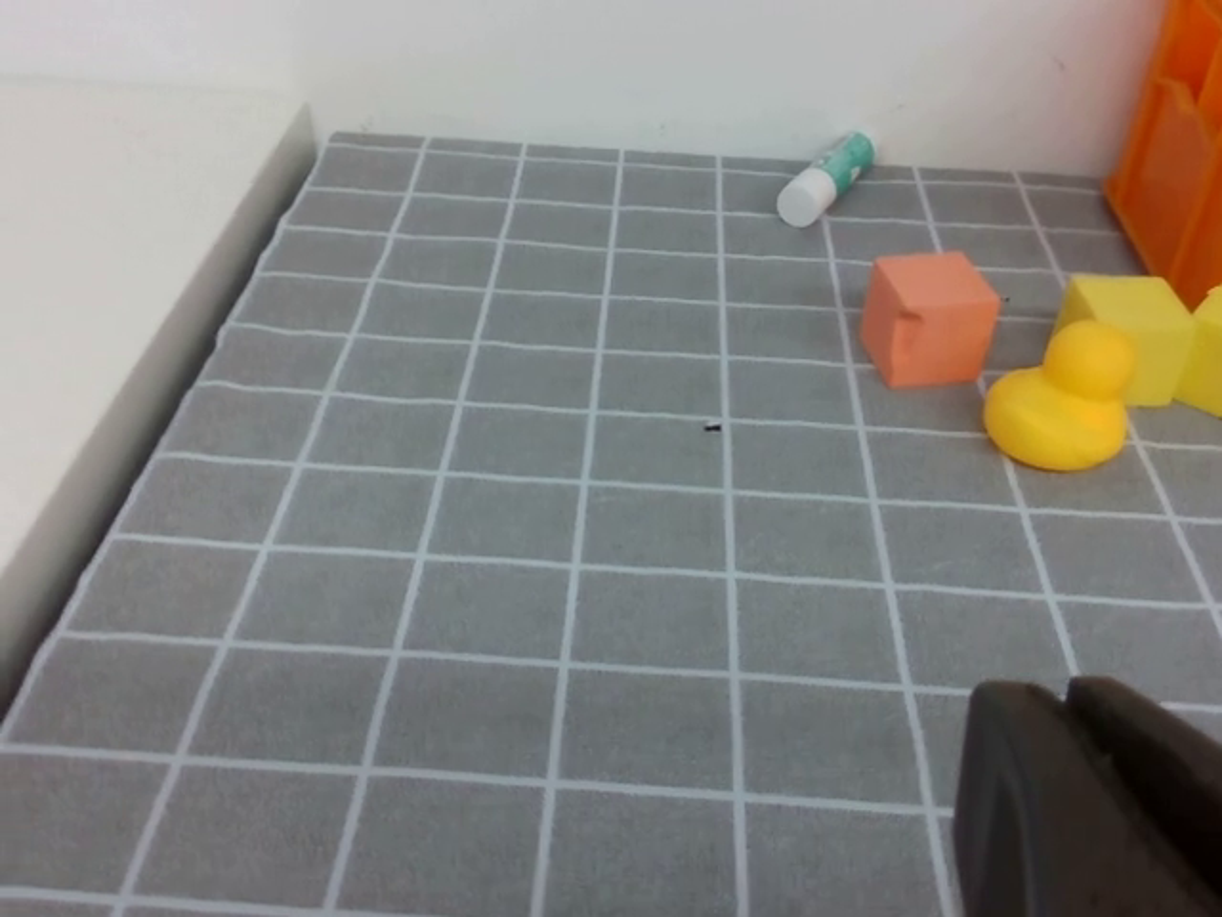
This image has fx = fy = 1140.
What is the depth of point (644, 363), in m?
0.448
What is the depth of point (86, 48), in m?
0.585
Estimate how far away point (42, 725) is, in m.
0.313
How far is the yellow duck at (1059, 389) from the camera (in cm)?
39.3
